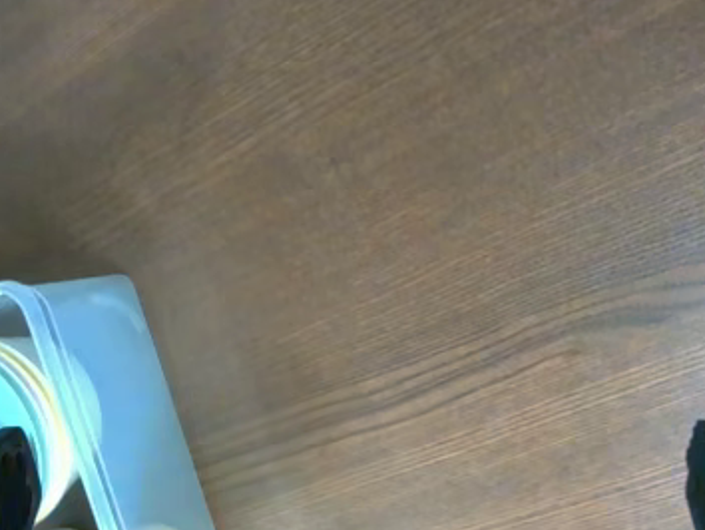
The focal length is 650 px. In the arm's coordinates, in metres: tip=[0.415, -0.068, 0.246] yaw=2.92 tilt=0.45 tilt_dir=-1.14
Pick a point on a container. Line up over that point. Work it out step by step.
Container: pixel (138, 501)
Going straight down, the gripper lands at: (487, 260)
Error right in the picture ~ -0.170 m
Error up in the picture ~ -0.127 m
Picture right, in the arm's axes = (cos(yaw), sin(yaw)) = (cos(2.92), sin(2.92)) = (-0.976, 0.220)
Picture up, in the arm's axes = (-sin(yaw), cos(yaw)) = (-0.220, -0.976)
Move = error right * picture right + error up * picture up = -0.170 * (-0.976, 0.220) + (-0.127) * (-0.220, -0.976) = (0.194, 0.087) m
Target = tip + move = (0.415, -0.068) + (0.194, 0.087) = (0.609, 0.019) m
Distance to move = sqrt(0.194**2 + 0.087**2) = 0.213 m
Lined up before the move (within 0.02 m)? 0.213 >= 0.02, so no
